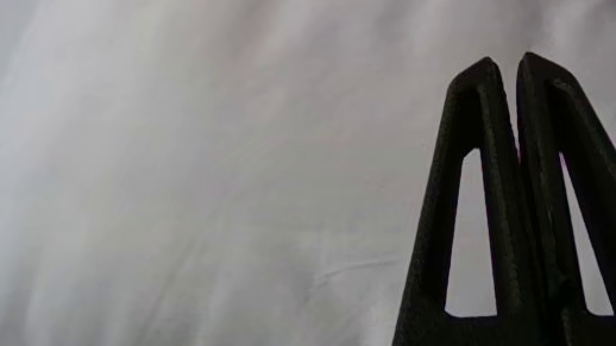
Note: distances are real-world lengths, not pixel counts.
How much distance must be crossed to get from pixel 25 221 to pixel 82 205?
2.3 cm

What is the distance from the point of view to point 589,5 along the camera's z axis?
346 mm

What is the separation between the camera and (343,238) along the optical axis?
31.2cm

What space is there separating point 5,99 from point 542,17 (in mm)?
245

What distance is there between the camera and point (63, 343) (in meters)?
0.315

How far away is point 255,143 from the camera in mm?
338

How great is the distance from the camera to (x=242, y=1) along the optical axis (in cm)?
37.6

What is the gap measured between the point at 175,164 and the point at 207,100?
33 millimetres

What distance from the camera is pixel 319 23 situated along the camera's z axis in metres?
0.363

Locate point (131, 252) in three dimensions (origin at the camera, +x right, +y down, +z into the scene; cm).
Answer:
(-6.7, 3.1, 32.5)

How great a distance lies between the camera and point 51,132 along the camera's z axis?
0.356 metres

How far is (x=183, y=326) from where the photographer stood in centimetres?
30.9

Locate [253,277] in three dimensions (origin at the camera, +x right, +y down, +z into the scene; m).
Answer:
(-0.019, 0.040, 0.311)

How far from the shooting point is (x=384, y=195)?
0.318 m

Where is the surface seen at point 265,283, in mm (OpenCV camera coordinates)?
(-15, 42, 310)

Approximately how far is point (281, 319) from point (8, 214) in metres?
0.123
